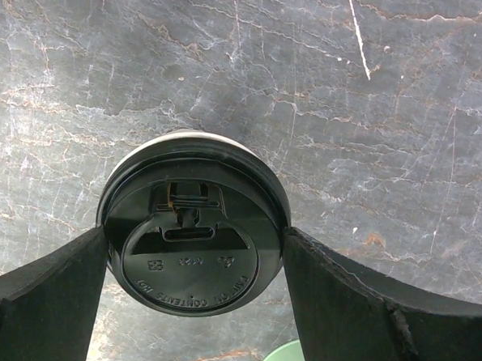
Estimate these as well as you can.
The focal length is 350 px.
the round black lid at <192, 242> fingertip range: 0.4 centimeters
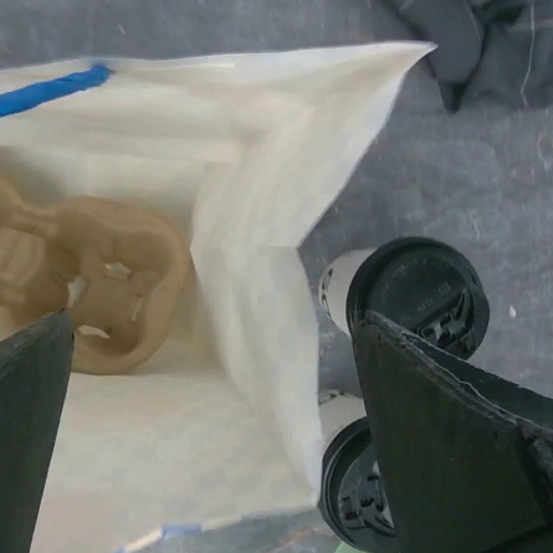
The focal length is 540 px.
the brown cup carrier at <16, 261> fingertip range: 24.8 centimeters
